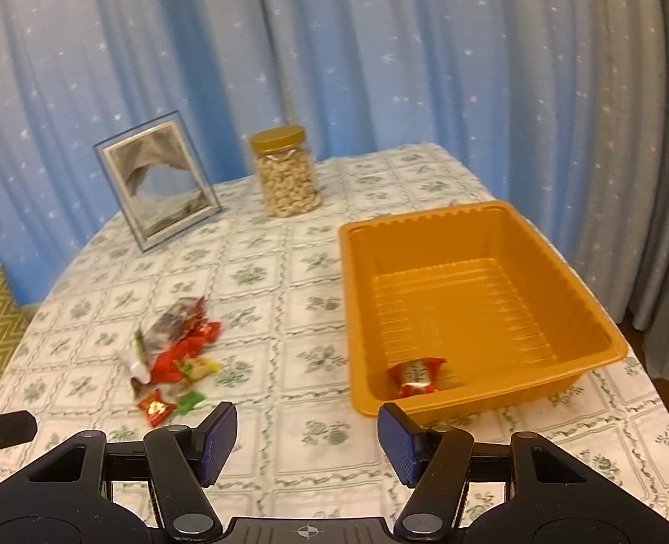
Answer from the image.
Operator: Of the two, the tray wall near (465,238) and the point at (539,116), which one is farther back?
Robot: The point at (539,116)
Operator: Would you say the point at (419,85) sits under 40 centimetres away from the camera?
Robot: Nope
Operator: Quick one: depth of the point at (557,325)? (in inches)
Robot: About 12.6 inches
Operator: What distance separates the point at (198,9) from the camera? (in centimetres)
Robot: About 74.0 centimetres
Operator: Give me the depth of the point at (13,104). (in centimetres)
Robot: About 72.7 centimetres
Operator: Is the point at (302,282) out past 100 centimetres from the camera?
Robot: Nope
